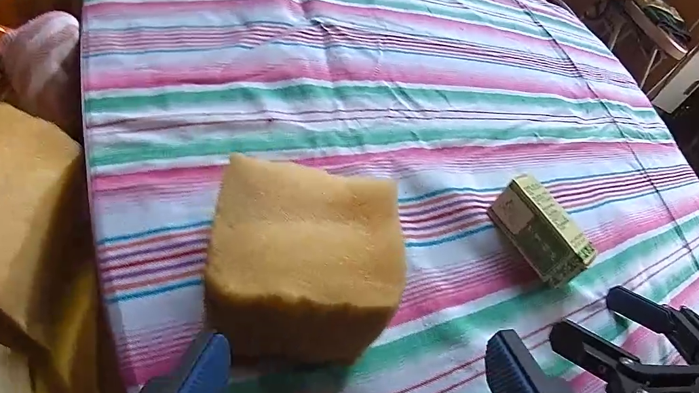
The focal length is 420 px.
Width across the yellow sponge seen at (x=305, y=261), please. Measure in cm.
Approximately 7.3 centimeters.
Which is closest to the camera between the yellow sponge seen at (x=305, y=261) and the carton seen at (x=541, y=231)?
Going with the yellow sponge.
